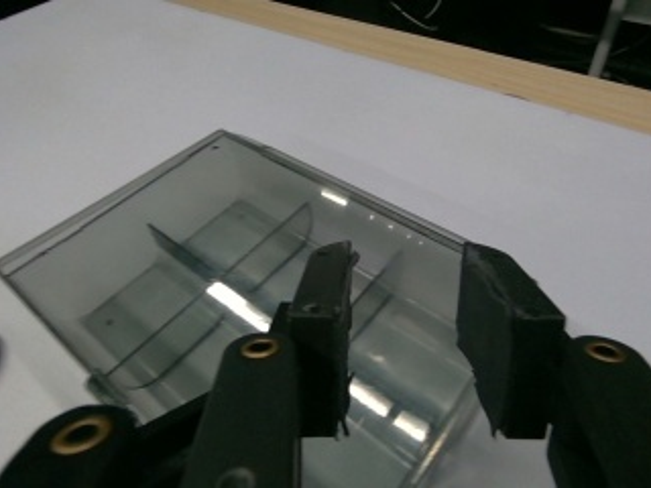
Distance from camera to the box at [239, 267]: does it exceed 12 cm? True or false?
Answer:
True
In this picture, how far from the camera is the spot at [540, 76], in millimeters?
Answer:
About 372 mm
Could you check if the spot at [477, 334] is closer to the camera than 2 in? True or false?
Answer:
False
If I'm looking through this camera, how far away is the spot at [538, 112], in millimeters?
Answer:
About 302 mm
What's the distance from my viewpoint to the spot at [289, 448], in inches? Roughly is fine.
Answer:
About 2 in
